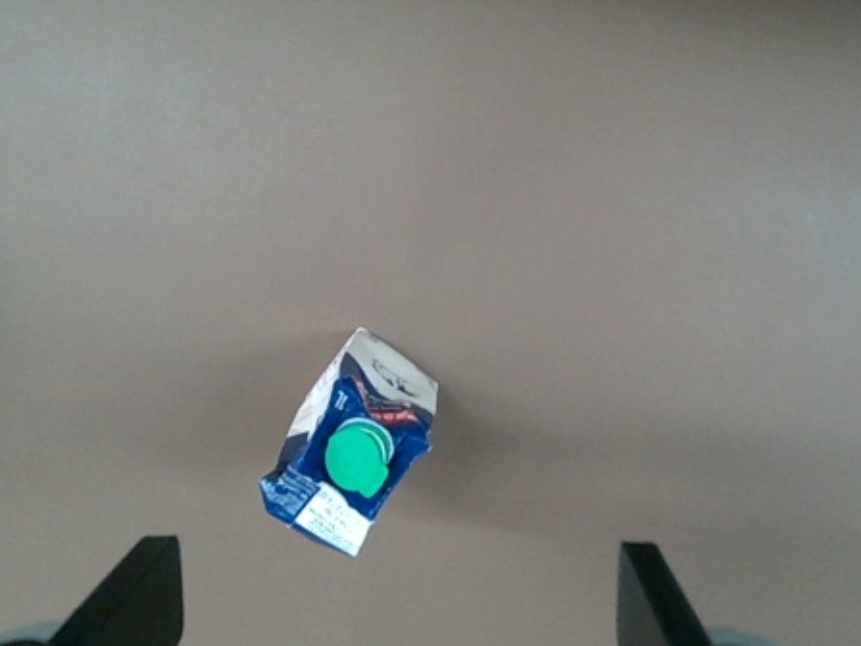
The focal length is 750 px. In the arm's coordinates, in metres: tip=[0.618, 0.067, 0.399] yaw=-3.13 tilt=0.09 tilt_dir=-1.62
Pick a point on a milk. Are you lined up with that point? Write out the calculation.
Milk: at (350, 443)
Spot straight below the gripper: (434, 352)
Error right in the image ≈ -0.039 m
Error up in the image ≈ -0.023 m
Image right, in the arm's axes = (cos(yaw), sin(yaw)) = (cos(-3.13), sin(-3.13)) = (-1.000, -0.012)
Image up, in the arm's axes = (-sin(yaw), cos(yaw)) = (0.012, -1.000)
Move = error right * image right + error up * image up = -0.039 * (-1.000, -0.012) + (-0.023) * (0.012, -1.000) = (0.039, 0.023) m
New position = tip + move = (0.618, 0.067) + (0.039, 0.023) = (0.657, 0.090) m
Distance to move = sqrt(0.039^2 + 0.023^2) = 0.045 m
Lined up (within 0.02 m)? 0.045 >= 0.02, so no
